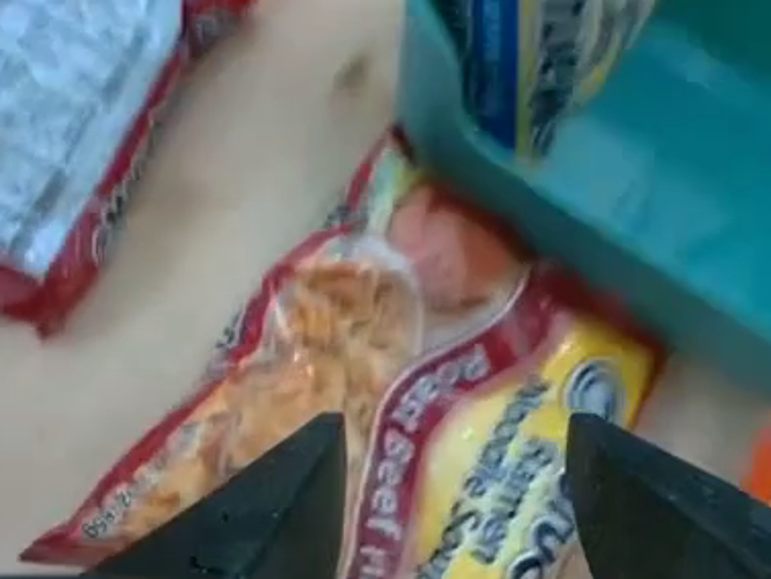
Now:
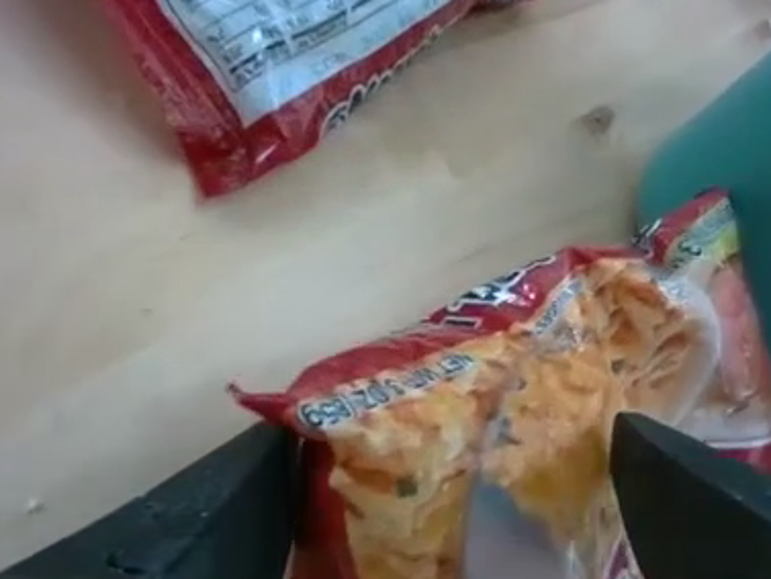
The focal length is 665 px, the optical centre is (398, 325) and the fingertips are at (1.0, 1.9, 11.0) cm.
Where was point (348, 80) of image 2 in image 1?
[95, 209]
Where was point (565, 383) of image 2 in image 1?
[276, 399]
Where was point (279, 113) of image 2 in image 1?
[56, 261]
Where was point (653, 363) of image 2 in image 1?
[378, 311]
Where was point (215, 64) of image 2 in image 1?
out of view
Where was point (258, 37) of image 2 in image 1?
[10, 225]
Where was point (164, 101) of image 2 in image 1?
out of view
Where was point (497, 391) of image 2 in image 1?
[219, 441]
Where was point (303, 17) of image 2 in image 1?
[32, 193]
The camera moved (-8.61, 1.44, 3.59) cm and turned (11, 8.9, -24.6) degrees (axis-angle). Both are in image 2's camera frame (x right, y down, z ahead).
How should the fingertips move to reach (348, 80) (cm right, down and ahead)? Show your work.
Match in image 1: (95, 209)
Lens distortion: small
Without the rotation = (95, 209) rotated by (-11, -8.9, 24.6) degrees = (31, 187)
Shift in x = 31 - 348 = -317 px
Pixels from centre = 31 - 398 = -367 px
Depth = (focal length * move right - pixels from centre * move ahead) / shift = (665 * (-8.61) - (-367) * 3.59) / (-317) = (-5725.65 - (-1317.53)) / (-317) = -4408.12 / (-317) = 13.9 cm
Right of the camera = (x - centre x) * depth / focal length = (348 - 398) * 13.9 / 665 = -1.0 cm
Down from the camera = (y - centre y) * depth / focal length = (80 - 325) * 13.9 / 665 = -5.1 cm
From the fingertips = (right, down, depth) - fingertips = (-1.0, -5.1, 13.9) - (1.0, 1.9, 11.0) = (-2.0, -7.0, 2.9) cm
Would closing now pinch that exact spot? no
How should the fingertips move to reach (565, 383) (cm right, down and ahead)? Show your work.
Match in image 1: (276, 399)
Lens distortion: small
Without the rotation = (276, 399) rotated by (-11, -8.9, 24.6) degrees = (112, 449)
Shift in x = 112 - 565 = -453 px
Pixels from centre = 112 - 398 = -286 px
Depth = (focal length * move right - pixels from centre * move ahead) / shift = (665 * (-8.61) - (-286) * 3.59) / (-453) = (-5725.65 - (-1026.74)) / (-453) = -4698.91 / (-453) = 10.4 cm
Right of the camera = (x - centre x) * depth / focal length = (565 - 398) * 10.4 / 665 = 2.6 cm
Down from the camera = (y - centre y) * depth / focal length = (383 - 325) * 10.4 / 665 = 0.9 cm
From the fingertips = (right, down, depth) - fingertips = (2.6, 0.9, 10.4) - (1.0, 1.9, 11.0) = (1.6, -1.0, -0.6) cm
Would closing now pinch that exact spot? maybe
